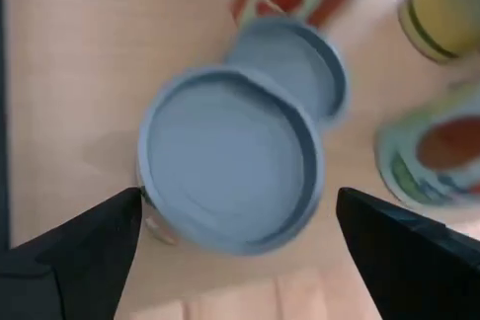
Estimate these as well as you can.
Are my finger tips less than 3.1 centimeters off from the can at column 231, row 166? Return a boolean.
true
